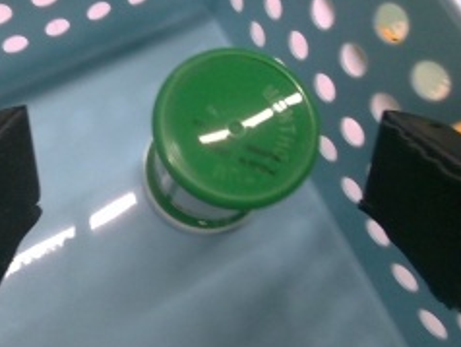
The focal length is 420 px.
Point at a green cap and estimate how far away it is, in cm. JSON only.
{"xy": [235, 125], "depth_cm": 9.8}
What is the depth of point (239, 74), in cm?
10.2
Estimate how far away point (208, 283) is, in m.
0.142
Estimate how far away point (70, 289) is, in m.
0.139
